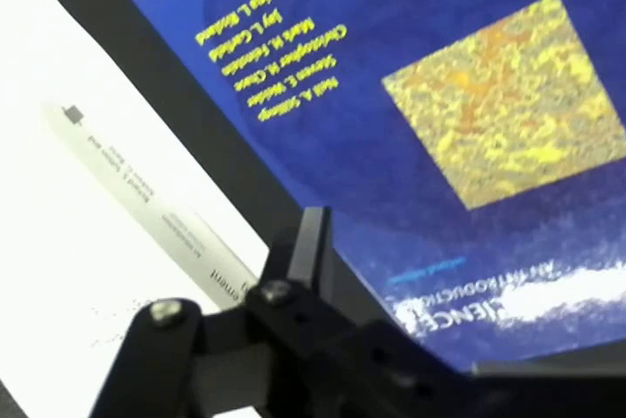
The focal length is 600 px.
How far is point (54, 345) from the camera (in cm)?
41.7
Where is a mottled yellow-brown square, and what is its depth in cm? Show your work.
Position in the image: (502, 100)
Opposite edges: (430, 154), (594, 72)
Size in the image = sqrt((594 - 430)^2 + (154 - 72)^2) = 183 px
Actual size: about 7.3 cm
Distance = focal length * actual size / size in the image = 600 * 7.3 / 183 = 23.9 cm
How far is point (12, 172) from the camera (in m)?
0.33
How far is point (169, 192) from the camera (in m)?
0.35
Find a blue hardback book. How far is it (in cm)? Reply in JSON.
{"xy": [421, 18], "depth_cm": 22.3}
